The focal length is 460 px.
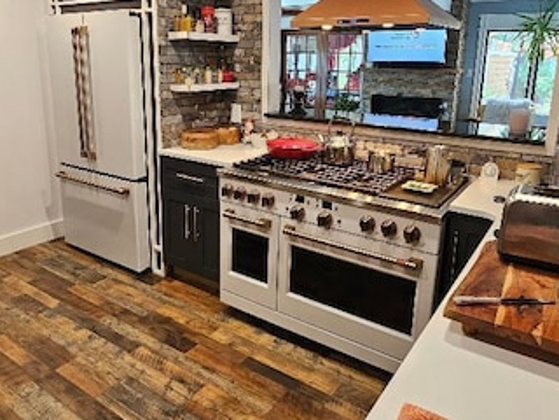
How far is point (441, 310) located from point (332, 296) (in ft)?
4.08

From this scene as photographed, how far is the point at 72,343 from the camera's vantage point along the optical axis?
2594 millimetres

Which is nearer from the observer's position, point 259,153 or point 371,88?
point 259,153

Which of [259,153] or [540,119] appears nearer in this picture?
[259,153]

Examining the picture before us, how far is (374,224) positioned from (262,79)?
62.7 inches

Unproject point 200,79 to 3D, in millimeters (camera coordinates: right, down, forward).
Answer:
(-571, -937, 3173)

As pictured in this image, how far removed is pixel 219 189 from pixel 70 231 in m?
1.58

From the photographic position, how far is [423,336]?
47.2 inches

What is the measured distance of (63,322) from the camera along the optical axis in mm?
2776

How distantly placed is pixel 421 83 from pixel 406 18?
17.0ft

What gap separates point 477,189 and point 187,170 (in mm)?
1701

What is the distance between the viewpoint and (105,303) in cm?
300

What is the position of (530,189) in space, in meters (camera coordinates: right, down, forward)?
(0.82, -0.08, 1.57)

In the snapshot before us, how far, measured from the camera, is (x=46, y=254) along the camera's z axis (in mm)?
3637

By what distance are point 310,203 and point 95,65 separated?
179cm

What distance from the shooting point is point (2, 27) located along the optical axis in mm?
3203

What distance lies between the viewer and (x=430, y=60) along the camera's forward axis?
6735 millimetres

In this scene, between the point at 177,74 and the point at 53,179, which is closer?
the point at 177,74

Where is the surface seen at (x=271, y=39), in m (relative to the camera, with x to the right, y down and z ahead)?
(-0.06, -1.24, 3.20)

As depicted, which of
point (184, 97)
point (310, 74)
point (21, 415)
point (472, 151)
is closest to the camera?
point (21, 415)

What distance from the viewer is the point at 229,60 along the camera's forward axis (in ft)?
11.3

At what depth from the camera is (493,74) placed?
7.33m

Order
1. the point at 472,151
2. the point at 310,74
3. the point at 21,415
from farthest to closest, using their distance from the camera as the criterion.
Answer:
the point at 310,74 → the point at 472,151 → the point at 21,415
